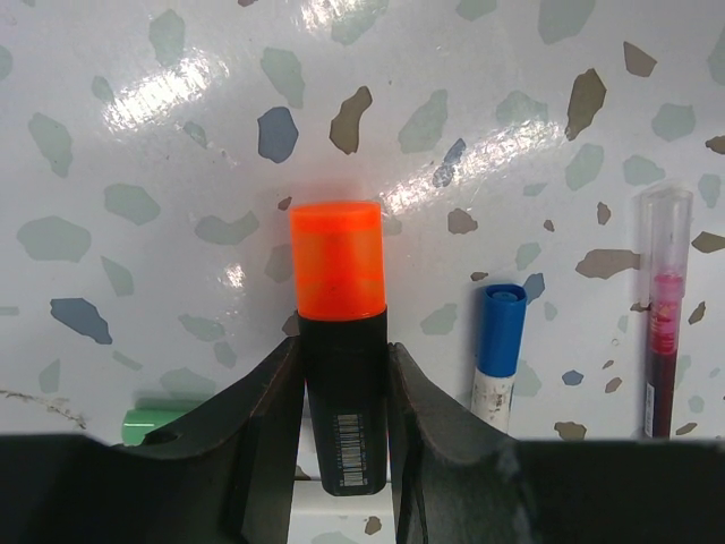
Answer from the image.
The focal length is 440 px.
lens-to-spot at x=343, y=87 distance ... 12.7 cm
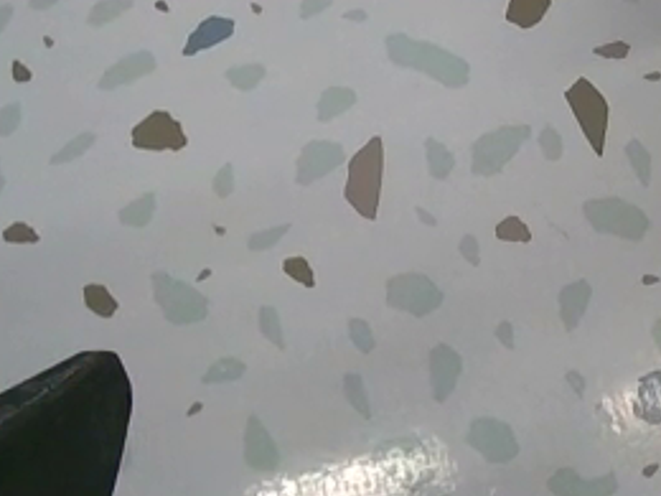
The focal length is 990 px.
lens-to-spot at x=575, y=479 distance ... 27.7 cm
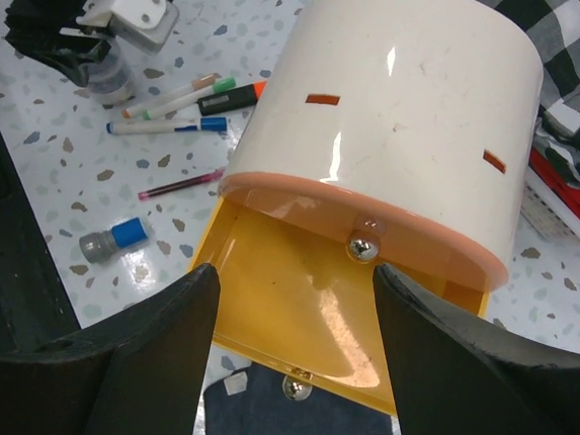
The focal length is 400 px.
lens-to-spot at x=266, y=74 distance ... 52.7 cm
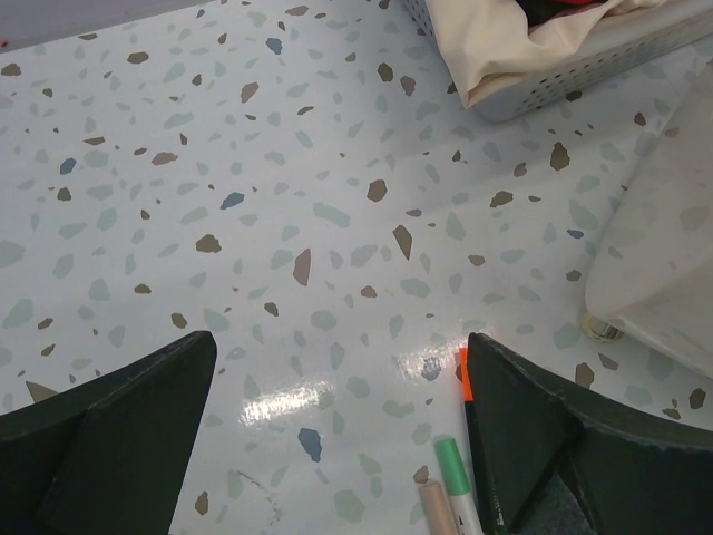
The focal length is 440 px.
lens-to-spot at x=320, y=57 distance ... 37.3 cm
